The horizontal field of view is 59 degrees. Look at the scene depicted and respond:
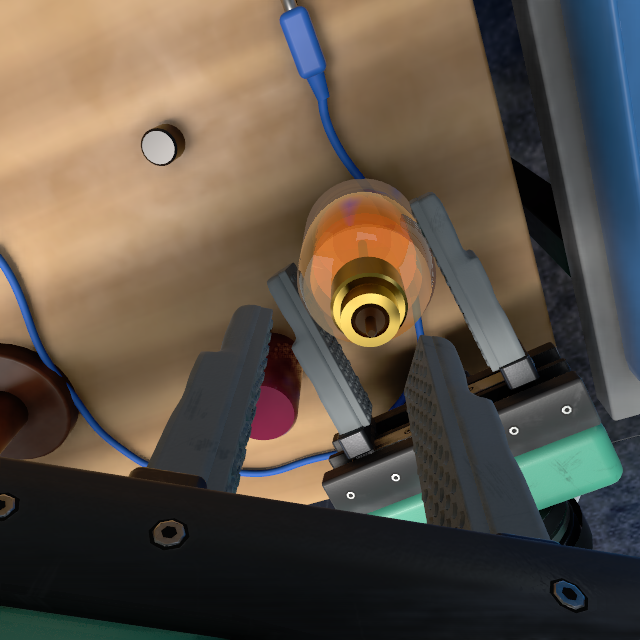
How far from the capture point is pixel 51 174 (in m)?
0.265

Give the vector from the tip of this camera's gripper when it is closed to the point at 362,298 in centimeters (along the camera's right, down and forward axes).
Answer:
(0.8, -1.6, 2.0)

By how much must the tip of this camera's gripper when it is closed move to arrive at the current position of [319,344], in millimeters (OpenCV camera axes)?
(-6, 1, 68)

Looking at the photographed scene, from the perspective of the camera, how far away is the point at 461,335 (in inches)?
11.64

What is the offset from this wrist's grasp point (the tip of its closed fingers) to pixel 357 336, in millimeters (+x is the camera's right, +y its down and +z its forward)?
(7, -3, 26)

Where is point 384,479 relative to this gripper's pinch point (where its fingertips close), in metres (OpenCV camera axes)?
(0.020, 0.056, 0.065)

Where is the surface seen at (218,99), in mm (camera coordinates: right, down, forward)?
(-45, -97, 248)

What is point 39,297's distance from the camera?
0.965 feet

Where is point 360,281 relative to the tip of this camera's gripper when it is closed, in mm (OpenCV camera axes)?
(8, -22, 26)

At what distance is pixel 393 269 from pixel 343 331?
0.031 m

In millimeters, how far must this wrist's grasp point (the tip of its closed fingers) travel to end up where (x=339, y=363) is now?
72

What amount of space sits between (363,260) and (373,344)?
0.102 feet

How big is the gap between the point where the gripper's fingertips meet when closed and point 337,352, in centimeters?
7.6

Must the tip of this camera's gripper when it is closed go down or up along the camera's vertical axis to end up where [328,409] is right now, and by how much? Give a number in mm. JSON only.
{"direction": "down", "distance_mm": 29}

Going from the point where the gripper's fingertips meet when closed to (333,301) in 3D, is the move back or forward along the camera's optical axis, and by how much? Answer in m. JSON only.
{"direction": "forward", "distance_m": 0.030}

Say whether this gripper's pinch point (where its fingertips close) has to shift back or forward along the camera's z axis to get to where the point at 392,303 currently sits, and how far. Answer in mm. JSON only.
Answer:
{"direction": "forward", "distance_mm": 20}

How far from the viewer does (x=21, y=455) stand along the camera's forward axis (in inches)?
12.86

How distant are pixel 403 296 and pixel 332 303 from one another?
2.5 centimetres

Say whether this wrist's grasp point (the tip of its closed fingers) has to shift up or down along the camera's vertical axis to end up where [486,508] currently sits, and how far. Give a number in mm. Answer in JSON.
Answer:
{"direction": "down", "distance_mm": 25}

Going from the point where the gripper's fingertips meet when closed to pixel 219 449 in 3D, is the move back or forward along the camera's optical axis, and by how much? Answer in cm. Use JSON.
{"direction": "back", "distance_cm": 6.1}
